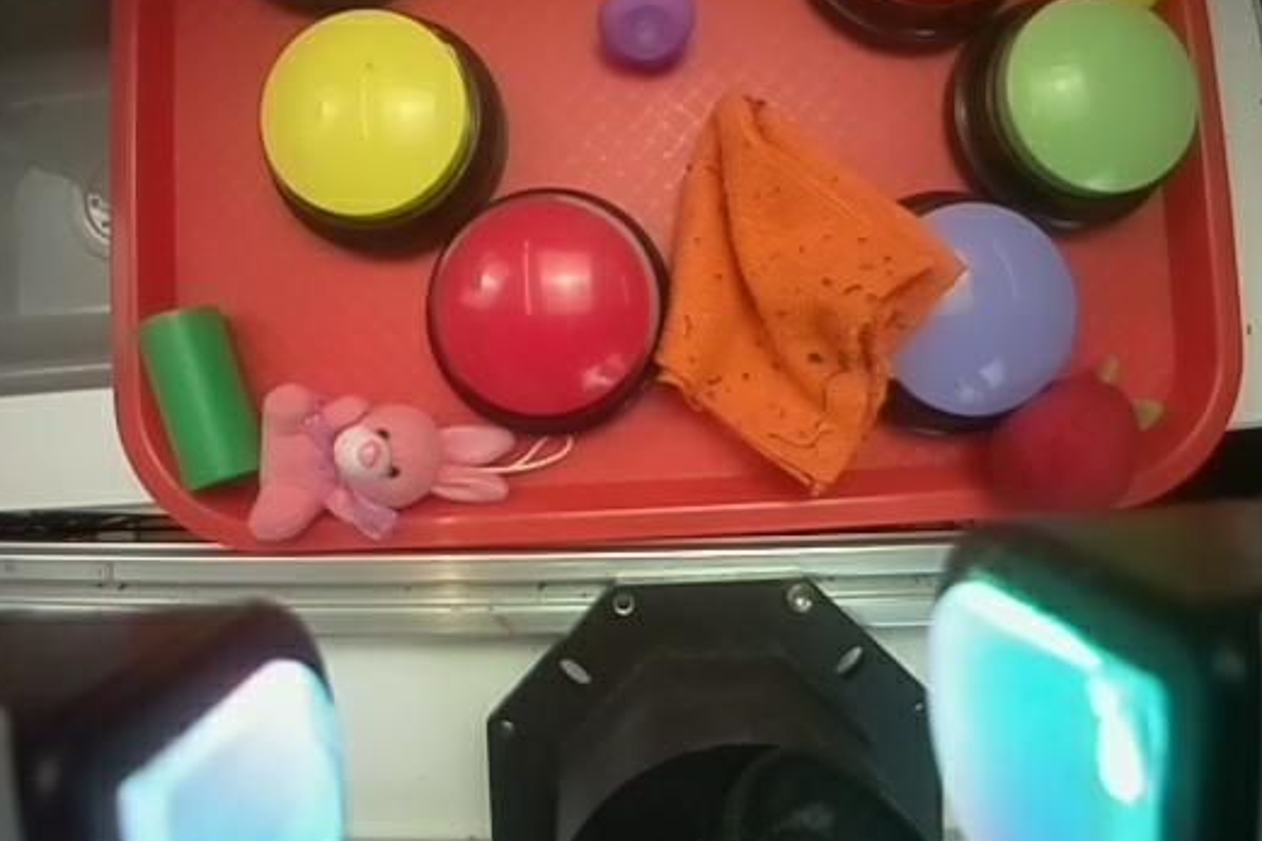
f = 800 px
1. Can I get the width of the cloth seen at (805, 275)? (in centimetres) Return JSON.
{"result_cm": 8.7}
